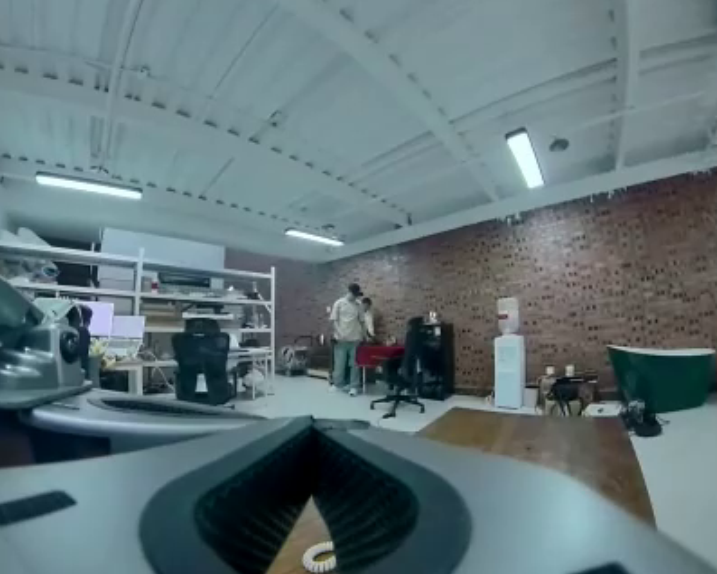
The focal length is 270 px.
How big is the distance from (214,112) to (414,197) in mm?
2776

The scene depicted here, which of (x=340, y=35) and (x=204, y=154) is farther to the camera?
(x=204, y=154)

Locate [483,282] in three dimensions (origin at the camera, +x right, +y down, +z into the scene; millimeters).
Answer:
(1700, -59, 3627)

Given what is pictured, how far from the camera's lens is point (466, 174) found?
124.13 inches

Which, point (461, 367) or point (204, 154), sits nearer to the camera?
point (204, 154)

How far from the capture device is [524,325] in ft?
10.569

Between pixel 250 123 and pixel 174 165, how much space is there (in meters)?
1.178

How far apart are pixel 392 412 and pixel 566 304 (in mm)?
2387

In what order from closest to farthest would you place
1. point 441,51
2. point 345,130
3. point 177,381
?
point 441,51 → point 177,381 → point 345,130

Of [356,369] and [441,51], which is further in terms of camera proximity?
[356,369]

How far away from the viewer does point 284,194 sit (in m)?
3.463

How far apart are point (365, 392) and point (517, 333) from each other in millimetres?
2159

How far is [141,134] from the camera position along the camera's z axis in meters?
1.874

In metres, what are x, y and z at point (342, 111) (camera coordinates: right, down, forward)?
(-0.099, -1.491, 2.067)

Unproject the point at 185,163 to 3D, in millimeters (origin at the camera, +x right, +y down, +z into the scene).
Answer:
(-1881, -1394, 2468)

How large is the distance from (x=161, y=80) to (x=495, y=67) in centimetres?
247.0

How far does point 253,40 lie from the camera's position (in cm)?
128.1

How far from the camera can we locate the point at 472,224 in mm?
3783

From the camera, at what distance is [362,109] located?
6.783 ft

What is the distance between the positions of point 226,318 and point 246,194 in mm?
1715

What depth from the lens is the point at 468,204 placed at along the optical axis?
13.054 ft

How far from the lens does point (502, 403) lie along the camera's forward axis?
2883 mm

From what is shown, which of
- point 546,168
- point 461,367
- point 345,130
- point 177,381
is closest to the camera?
point 177,381
